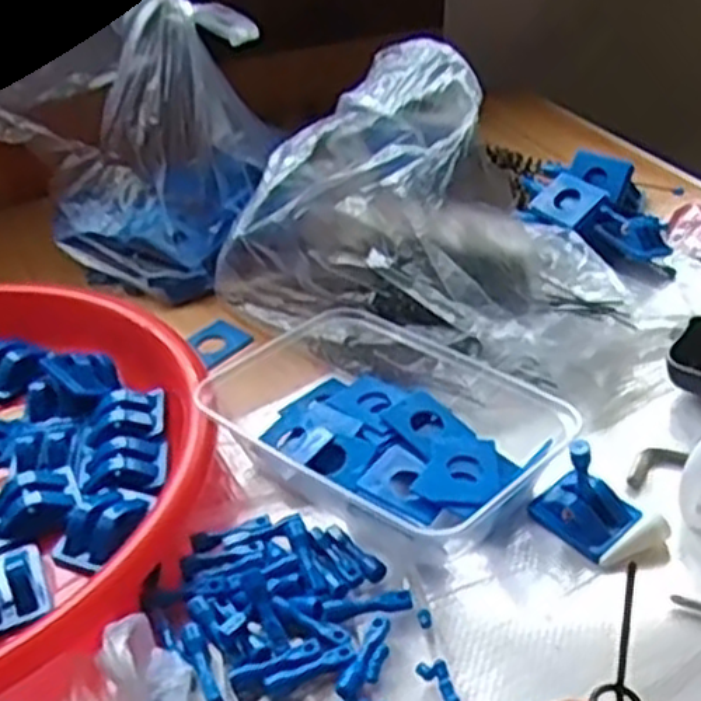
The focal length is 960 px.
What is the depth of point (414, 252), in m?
0.482
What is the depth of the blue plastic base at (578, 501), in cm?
43.1
